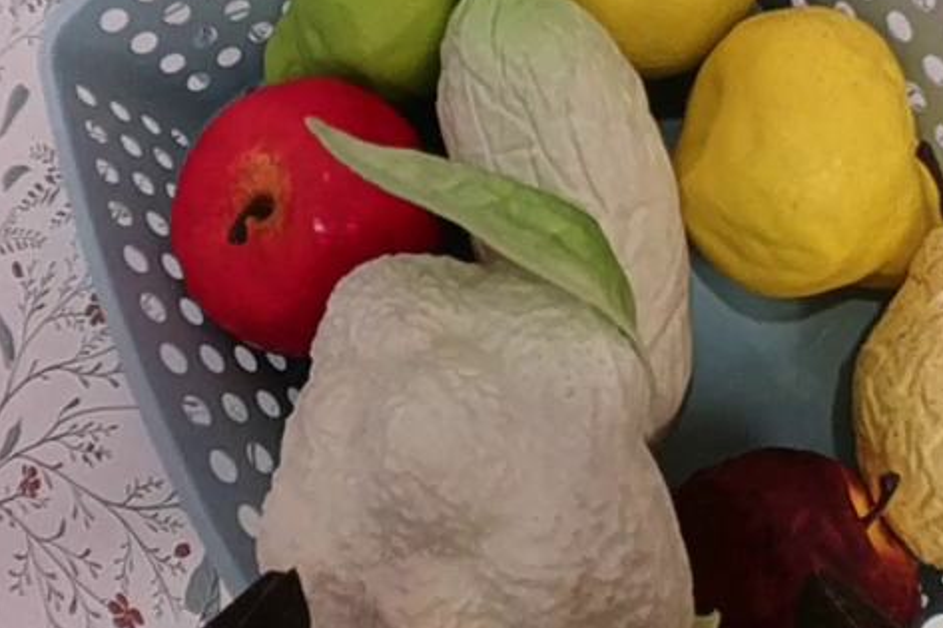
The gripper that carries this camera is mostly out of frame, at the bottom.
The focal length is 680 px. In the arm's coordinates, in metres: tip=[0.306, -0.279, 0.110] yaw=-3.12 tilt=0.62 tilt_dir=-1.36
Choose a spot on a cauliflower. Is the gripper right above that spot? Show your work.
Cauliflower: at (471, 517)
Spot straight below the gripper: (549, 611)
Offset right in the picture ≈ -0.011 m
Offset up in the picture ≈ 0.015 m
Picture right, in the arm's axes = (cos(yaw), sin(yaw)) = (cos(-3.12), sin(-3.12)) = (-1.000, -0.022)
Picture up, in the arm's axes = (-sin(yaw), cos(yaw)) = (0.022, -1.000)
Move = offset right × picture right + offset up × picture up = -0.011 × (-1.000, -0.022) + 0.015 × (0.022, -1.000) = (0.011, -0.015) m
Target = tip + move = (0.306, -0.279) + (0.011, -0.015) = (0.317, -0.294) m
Distance to move = √(0.011² + (-0.015)²) = 0.019 m
Lined up (within 0.02 m)? 0.019 < 0.02, so yes
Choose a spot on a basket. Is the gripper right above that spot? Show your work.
Basket: at (158, 38)
Spot straight below the gripper: (549, 611)
Offset right in the picture ≈ -0.136 m
Offset up in the picture ≈ 0.141 m
Picture right, in the arm's axes = (cos(yaw), sin(yaw)) = (cos(-3.12), sin(-3.12)) = (-1.000, -0.022)
Picture up, in the arm's axes = (-sin(yaw), cos(yaw)) = (0.022, -1.000)
Move = offset right × picture right + offset up × picture up = -0.136 × (-1.000, -0.022) + 0.141 × (0.022, -1.000) = (0.139, -0.138) m
Target = tip + move = (0.306, -0.279) + (0.139, -0.138) = (0.445, -0.417) m
Distance to move = √(0.139² + (-0.138)²) = 0.196 m
Lined up (within 0.02 m)? 0.196 ≥ 0.02, so no
